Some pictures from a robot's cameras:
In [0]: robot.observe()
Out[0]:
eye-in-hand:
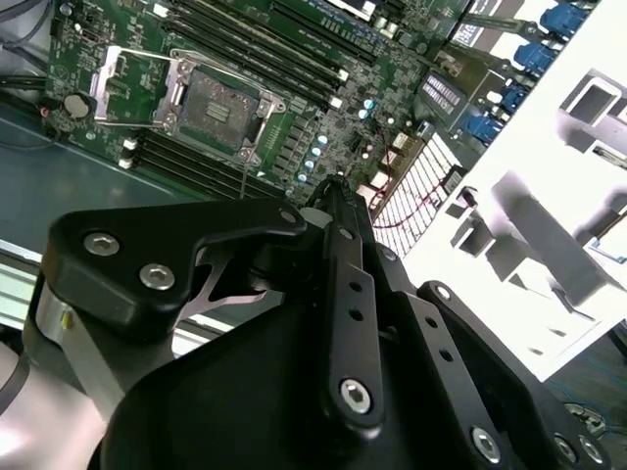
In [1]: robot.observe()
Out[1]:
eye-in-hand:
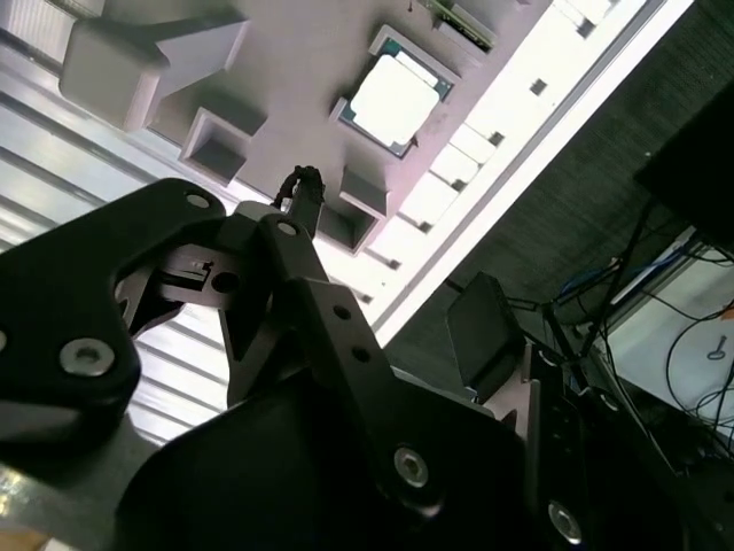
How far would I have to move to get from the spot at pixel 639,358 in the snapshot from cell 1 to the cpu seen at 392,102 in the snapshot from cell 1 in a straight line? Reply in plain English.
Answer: The spot at pixel 639,358 in the snapshot from cell 1 and the cpu seen at 392,102 in the snapshot from cell 1 are 136 cm apart.
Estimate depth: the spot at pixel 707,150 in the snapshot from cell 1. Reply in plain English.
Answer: The spot at pixel 707,150 in the snapshot from cell 1 is at a depth of 105 cm.
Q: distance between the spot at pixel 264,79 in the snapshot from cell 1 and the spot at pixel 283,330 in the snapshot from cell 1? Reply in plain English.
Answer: The vector from the spot at pixel 264,79 in the snapshot from cell 1 to the spot at pixel 283,330 in the snapshot from cell 1 has a length of 23 cm.
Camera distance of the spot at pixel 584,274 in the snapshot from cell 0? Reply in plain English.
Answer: The range from the camera to the spot at pixel 584,274 in the snapshot from cell 0 is 29 cm.
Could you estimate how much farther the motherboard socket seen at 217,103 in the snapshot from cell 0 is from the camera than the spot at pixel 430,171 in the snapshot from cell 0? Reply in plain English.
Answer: The offset in depth of the motherboard socket seen at 217,103 in the snapshot from cell 0 relative to the spot at pixel 430,171 in the snapshot from cell 0 is 6 cm.
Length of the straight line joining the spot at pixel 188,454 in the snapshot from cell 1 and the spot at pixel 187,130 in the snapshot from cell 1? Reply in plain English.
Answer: The 3D distance between the spot at pixel 188,454 in the snapshot from cell 1 and the spot at pixel 187,130 in the snapshot from cell 1 comes to 29 cm.
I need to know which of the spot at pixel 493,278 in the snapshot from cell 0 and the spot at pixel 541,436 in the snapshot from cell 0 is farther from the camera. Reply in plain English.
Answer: Looking at the spot at pixel 493,278 in the snapshot from cell 0 and the spot at pixel 541,436 in the snapshot from cell 0, the one further back is the spot at pixel 493,278 in the snapshot from cell 0.
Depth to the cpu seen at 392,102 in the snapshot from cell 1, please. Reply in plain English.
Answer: In camera coordinates, the cpu seen at 392,102 in the snapshot from cell 1 has a depth of 27 cm.
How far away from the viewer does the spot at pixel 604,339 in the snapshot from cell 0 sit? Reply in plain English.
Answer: From the look of it, the spot at pixel 604,339 in the snapshot from cell 0 is 160 cm from the camera.
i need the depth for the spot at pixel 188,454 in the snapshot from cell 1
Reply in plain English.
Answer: From the lens, the spot at pixel 188,454 in the snapshot from cell 1 is about 6 cm away.
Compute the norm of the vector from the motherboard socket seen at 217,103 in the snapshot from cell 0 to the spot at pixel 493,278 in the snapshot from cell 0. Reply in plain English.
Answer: The Euclidean distance from the motherboard socket seen at 217,103 in the snapshot from cell 0 to the spot at pixel 493,278 in the snapshot from cell 0 measures 35 cm.
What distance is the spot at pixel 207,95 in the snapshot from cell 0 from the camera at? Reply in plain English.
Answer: The spot at pixel 207,95 in the snapshot from cell 0 appears at a camera distance of 33 cm.
